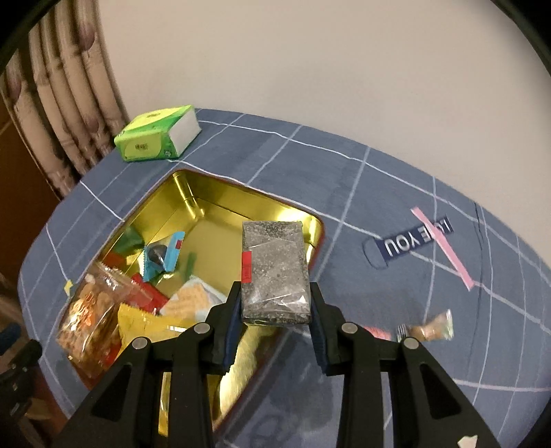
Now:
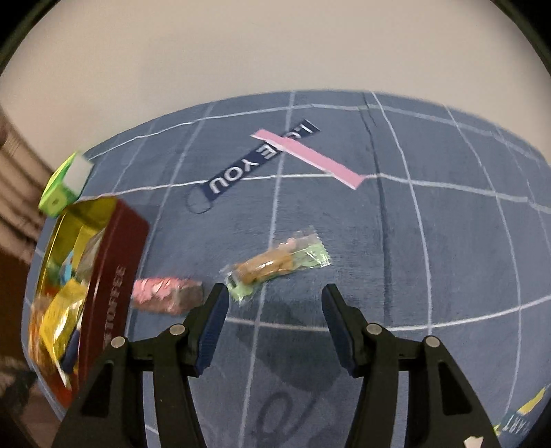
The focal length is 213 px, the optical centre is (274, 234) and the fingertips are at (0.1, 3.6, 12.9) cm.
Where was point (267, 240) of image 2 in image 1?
[424, 312]
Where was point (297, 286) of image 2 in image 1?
[435, 349]
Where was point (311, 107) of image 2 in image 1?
[447, 203]
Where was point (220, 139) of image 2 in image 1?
[385, 197]
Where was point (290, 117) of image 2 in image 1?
[436, 206]
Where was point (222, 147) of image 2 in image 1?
[387, 207]
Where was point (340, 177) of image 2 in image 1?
[463, 278]
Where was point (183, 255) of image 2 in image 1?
[361, 302]
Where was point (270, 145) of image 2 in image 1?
[426, 229]
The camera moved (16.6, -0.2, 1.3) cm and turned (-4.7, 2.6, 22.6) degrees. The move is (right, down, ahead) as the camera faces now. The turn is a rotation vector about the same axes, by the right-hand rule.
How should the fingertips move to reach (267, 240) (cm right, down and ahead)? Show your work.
In image 1: (424, 312)
Lens distortion: too large to triangulate
Depth by eye ≈ 16.1 cm
Right of the camera = (x - centre x) · depth / focal length = (267 - 274) · 16.1 / 213 = -0.5 cm
Down from the camera = (y - centre y) · depth / focal length = (240 - 234) · 16.1 / 213 = 0.5 cm
From the fingertips = (right, down, depth) - fingertips = (-0.5, 0.5, 16.1) - (0.1, 3.6, 12.9) = (-0.6, -3.1, 3.2) cm
Between the fingers? no
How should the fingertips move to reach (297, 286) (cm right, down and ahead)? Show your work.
In image 1: (435, 349)
Lens distortion: too large to triangulate
Depth by eye ≈ 14.2 cm
Right of the camera = (x - centre x) · depth / focal length = (297 - 274) · 14.2 / 213 = 1.5 cm
Down from the camera = (y - centre y) · depth / focal length = (286 - 234) · 14.2 / 213 = 3.5 cm
From the fingertips = (right, down, depth) - fingertips = (1.5, 3.5, 14.2) - (0.1, 3.6, 12.9) = (1.4, -0.1, 1.3) cm
Between the fingers? maybe
